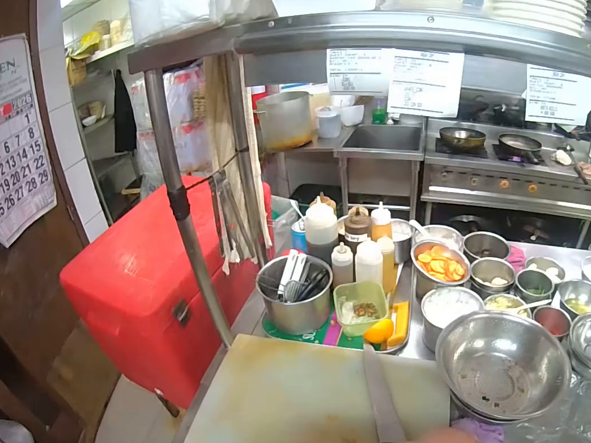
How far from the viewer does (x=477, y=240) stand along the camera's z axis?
2.949 feet

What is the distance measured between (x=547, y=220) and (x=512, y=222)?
0.262 meters

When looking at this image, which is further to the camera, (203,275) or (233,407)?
(203,275)

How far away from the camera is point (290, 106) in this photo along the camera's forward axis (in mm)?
1851

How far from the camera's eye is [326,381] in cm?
62.4

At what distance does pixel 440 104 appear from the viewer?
0.348 m

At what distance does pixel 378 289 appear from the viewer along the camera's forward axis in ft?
2.565

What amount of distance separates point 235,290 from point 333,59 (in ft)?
2.567

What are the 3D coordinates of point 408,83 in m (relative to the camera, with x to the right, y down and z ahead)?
(0.117, -0.156, 0.352)

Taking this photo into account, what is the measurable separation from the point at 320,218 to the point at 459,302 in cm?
38.2

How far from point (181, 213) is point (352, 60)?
0.393m

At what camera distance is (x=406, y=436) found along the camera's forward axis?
50.4 centimetres

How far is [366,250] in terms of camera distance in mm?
786

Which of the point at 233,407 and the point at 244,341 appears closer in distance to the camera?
the point at 233,407

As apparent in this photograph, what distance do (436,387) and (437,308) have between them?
0.196m

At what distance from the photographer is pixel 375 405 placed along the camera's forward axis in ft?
1.850

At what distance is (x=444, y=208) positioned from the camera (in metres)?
2.053

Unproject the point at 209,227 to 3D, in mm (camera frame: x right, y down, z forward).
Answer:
(-260, 15, 1025)

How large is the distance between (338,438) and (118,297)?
0.624m

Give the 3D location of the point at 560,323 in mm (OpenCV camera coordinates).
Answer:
(609, 236, 614)
